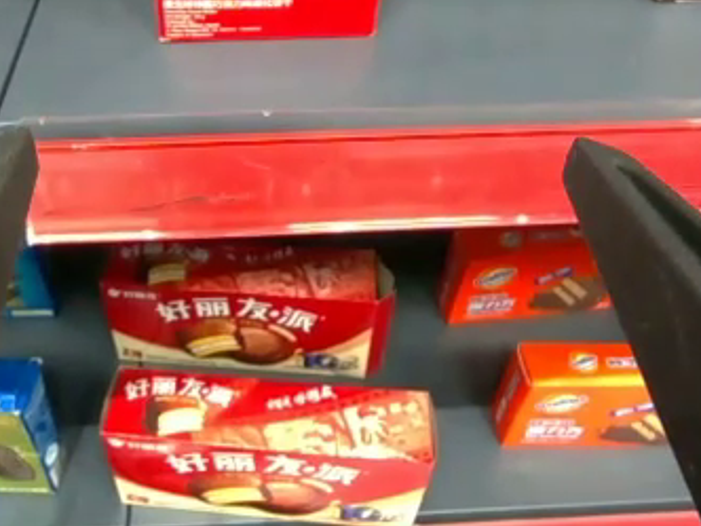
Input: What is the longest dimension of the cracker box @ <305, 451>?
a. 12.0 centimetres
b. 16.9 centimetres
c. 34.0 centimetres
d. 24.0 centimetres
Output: d
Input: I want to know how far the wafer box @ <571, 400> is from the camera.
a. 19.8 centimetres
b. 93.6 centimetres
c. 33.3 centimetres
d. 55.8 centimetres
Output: d
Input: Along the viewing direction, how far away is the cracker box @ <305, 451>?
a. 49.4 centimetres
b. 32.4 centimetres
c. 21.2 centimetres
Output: a
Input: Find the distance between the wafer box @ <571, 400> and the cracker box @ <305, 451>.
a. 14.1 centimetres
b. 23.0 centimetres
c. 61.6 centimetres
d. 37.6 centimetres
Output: b
